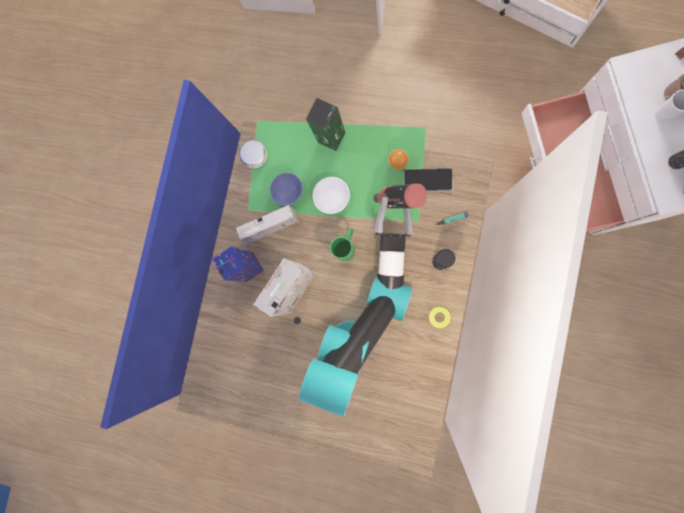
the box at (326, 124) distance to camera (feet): 3.9
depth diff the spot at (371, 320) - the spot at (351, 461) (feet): -2.8
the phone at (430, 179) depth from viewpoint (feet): 4.4
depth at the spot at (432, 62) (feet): 7.0
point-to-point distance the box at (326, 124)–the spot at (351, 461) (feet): 5.1
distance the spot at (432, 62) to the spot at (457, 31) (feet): 0.7
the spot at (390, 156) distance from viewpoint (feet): 4.4
